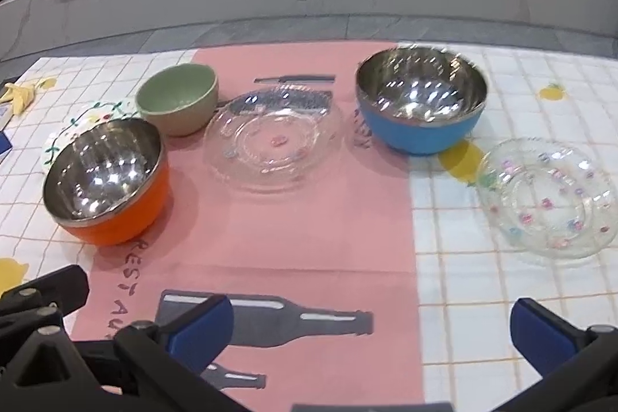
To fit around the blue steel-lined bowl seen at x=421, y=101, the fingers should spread 12.4 cm.
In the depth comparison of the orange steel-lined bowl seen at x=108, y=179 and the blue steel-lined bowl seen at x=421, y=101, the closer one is the orange steel-lined bowl.
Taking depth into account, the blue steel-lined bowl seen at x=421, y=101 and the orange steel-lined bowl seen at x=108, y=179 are 31.9 cm apart.
